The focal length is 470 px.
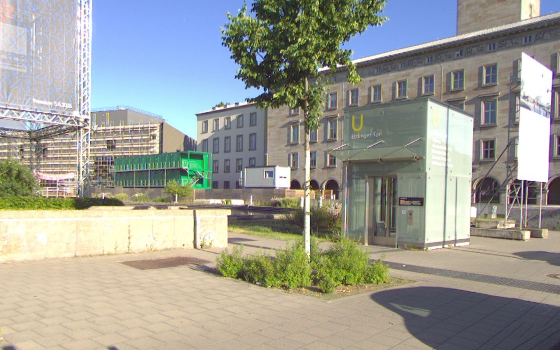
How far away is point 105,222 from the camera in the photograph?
373 inches

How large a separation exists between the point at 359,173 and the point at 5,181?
11.3 meters

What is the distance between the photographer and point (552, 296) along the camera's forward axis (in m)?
7.59

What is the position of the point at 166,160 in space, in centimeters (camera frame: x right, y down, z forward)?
(-1927, -242, 7756)

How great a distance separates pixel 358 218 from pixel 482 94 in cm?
4807

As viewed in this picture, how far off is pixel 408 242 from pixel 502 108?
4755 centimetres

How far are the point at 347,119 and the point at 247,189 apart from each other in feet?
162

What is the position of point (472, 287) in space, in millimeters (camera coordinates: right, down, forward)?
(3104, 1767, 7938)

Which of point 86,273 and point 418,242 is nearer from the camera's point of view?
point 86,273

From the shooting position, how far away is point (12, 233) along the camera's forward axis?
8.06m

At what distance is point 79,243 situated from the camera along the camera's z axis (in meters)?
9.02

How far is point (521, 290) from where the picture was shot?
311 inches

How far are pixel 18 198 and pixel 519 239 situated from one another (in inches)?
683

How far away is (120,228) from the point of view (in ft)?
31.9

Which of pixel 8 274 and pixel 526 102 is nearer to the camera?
pixel 8 274

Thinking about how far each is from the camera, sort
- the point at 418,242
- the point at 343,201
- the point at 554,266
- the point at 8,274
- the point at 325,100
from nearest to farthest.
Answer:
the point at 8,274 → the point at 325,100 → the point at 554,266 → the point at 418,242 → the point at 343,201

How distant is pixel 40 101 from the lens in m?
14.7

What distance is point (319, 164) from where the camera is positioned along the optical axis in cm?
7222

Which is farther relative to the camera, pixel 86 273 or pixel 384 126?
pixel 384 126

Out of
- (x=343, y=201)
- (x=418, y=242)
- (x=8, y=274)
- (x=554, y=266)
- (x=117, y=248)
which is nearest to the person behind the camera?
(x=8, y=274)

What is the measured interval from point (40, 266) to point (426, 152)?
10591 mm

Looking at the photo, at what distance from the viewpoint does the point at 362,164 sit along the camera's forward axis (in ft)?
50.1

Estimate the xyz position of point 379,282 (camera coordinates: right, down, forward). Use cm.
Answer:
(167, 176, 811)
